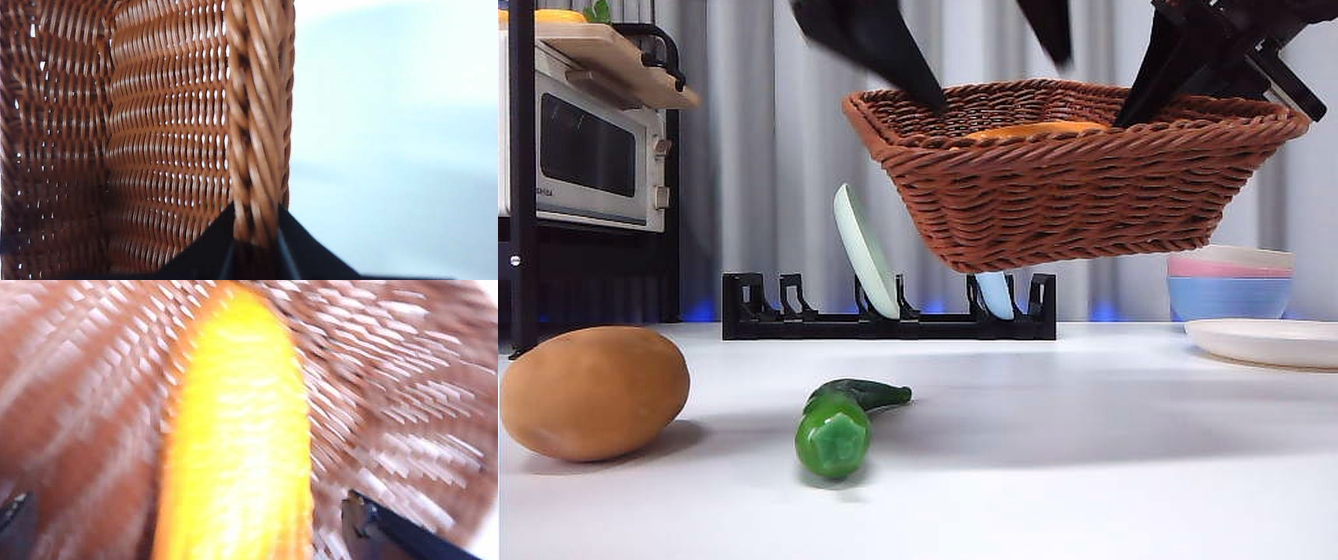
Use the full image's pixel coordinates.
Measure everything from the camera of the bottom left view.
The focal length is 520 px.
Q: Is the corn at (234, 509) leftward or rightward of the gripper?
A: Right.
